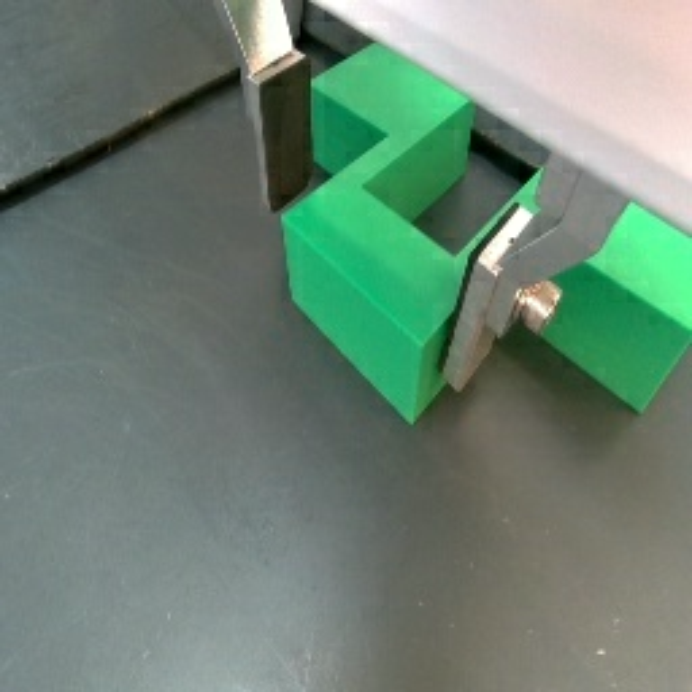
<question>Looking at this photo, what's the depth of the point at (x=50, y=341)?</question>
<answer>0.159 m</answer>
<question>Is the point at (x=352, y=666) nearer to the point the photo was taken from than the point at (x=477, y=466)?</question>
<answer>Yes</answer>
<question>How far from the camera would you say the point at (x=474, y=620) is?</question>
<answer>0.108 m</answer>
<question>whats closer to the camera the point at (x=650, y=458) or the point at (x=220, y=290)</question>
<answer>The point at (x=650, y=458)</answer>
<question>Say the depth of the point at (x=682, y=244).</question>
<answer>0.130 m</answer>
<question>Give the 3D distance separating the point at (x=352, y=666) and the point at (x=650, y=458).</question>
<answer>0.101 m</answer>
